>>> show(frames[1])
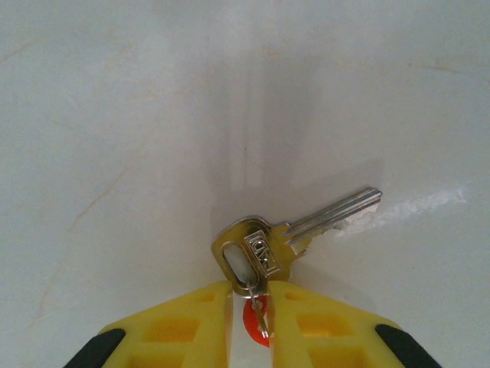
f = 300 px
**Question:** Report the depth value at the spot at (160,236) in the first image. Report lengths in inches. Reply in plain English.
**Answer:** Roughly 3.7 inches from the viewpoint.

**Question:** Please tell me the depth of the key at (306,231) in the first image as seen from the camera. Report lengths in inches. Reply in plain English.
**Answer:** The key at (306,231) in the first image sits about 3.6 inches away.

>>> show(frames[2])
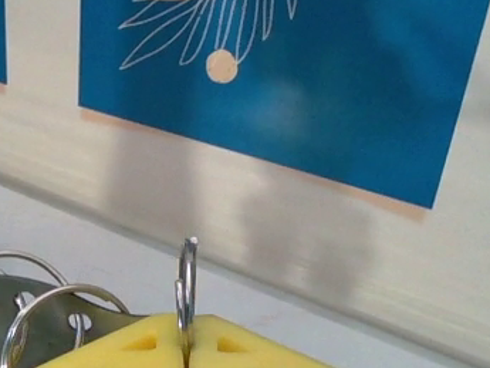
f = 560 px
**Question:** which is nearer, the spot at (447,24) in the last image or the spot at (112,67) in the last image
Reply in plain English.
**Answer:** It looks like the spot at (447,24) in the last image is nearer.

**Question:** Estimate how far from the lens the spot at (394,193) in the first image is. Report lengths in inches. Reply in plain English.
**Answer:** Around 3.5 inches.

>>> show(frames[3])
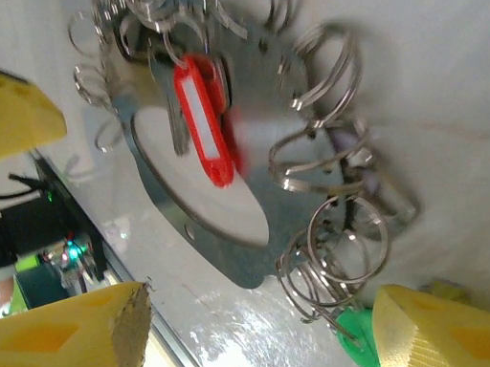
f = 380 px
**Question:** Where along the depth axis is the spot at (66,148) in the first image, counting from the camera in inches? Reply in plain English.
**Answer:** Approximately 3.5 inches.

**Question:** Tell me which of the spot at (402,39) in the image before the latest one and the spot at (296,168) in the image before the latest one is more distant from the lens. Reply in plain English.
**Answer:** The spot at (296,168) in the image before the latest one is further.

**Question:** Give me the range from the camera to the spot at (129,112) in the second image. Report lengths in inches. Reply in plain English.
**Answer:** Looks like 25.1 inches.

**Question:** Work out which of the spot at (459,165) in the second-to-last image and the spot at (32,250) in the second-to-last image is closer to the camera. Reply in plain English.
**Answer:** The spot at (459,165) in the second-to-last image is in front.

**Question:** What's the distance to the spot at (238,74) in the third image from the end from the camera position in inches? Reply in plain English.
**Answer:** Somewhere near 3.2 inches.

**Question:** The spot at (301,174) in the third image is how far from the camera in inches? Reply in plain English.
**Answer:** It's 4.4 inches away.

